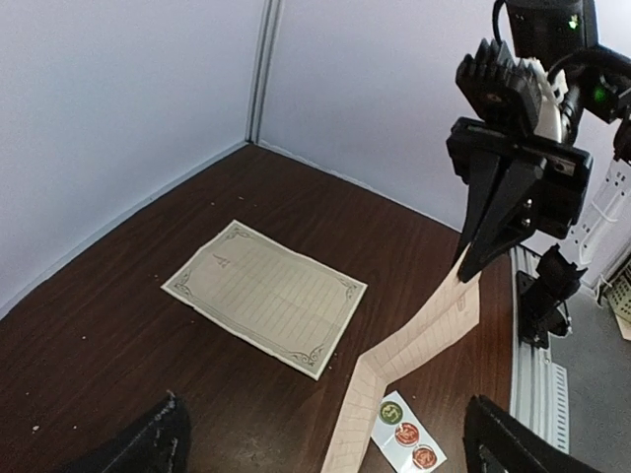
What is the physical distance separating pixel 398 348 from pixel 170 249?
16.65 inches

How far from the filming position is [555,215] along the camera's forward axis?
191 millimetres

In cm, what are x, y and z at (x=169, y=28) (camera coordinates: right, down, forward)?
(-26.3, -37.1, 43.8)

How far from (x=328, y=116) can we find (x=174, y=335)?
1.969 feet

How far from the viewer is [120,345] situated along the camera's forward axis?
357mm

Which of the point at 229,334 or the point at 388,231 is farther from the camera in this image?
the point at 388,231

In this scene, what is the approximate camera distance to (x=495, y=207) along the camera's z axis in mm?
178

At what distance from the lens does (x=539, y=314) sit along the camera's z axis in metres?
0.53

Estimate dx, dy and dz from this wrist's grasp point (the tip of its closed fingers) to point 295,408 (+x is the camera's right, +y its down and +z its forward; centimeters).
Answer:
(-3.5, 13.7, 26.5)

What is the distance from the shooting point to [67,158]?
14.96 inches

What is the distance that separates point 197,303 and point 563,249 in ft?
1.93

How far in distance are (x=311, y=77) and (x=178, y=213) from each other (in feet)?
1.45

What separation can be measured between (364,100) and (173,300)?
57.4 centimetres

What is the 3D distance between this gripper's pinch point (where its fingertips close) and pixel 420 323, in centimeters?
12.0

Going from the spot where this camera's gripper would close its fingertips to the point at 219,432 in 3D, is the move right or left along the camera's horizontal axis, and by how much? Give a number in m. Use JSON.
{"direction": "left", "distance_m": 0.117}

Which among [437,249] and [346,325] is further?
[437,249]

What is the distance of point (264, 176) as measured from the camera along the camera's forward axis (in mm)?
706

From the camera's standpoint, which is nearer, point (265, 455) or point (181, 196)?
point (265, 455)

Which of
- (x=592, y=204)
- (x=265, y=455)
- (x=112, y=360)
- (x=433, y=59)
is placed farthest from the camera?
(x=433, y=59)

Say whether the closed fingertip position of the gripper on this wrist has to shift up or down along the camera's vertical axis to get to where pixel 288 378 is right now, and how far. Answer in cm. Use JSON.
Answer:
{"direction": "down", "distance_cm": 10.9}

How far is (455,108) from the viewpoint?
62.5 centimetres

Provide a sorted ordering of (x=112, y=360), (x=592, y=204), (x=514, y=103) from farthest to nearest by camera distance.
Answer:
(x=592, y=204) → (x=112, y=360) → (x=514, y=103)

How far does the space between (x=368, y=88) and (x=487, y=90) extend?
617 millimetres

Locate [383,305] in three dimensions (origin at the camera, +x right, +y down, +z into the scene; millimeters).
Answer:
(91, 92, 507)

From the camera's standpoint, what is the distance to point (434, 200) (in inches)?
29.70

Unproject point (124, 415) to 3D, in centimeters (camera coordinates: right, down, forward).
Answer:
(-22.5, 19.0, 29.5)

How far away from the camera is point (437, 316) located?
20.7 cm
